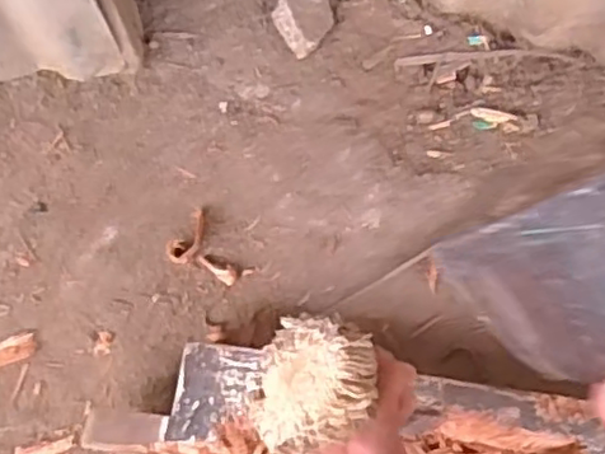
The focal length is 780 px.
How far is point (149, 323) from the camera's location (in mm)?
590

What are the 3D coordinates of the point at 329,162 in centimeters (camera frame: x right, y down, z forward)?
(2.3, -5.2, 62.1)

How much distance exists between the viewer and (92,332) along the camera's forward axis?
1.943 feet

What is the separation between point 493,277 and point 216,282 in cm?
42.5

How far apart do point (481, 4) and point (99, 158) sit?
13.42 inches

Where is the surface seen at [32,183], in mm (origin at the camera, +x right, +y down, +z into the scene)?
(-211, -34, 626)

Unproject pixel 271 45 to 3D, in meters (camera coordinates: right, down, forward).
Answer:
(-0.025, -0.154, 0.660)

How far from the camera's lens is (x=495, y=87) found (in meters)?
0.656

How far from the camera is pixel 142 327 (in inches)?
23.23

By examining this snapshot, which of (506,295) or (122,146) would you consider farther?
(122,146)

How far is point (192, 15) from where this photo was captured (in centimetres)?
66.2

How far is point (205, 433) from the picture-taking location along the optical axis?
514 mm

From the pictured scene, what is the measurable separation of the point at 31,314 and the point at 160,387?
0.375 feet

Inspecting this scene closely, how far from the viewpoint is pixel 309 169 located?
61.9 centimetres

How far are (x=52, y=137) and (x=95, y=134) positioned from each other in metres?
0.034

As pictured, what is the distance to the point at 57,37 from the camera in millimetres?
574

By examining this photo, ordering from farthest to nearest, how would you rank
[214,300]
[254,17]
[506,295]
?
[254,17] > [214,300] > [506,295]

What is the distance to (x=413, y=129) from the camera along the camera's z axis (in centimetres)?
64.1

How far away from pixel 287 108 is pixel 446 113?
13.4 cm

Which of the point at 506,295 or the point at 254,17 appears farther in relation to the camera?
the point at 254,17

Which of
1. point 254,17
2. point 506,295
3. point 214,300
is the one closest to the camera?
point 506,295

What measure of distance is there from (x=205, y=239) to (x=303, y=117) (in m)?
0.129
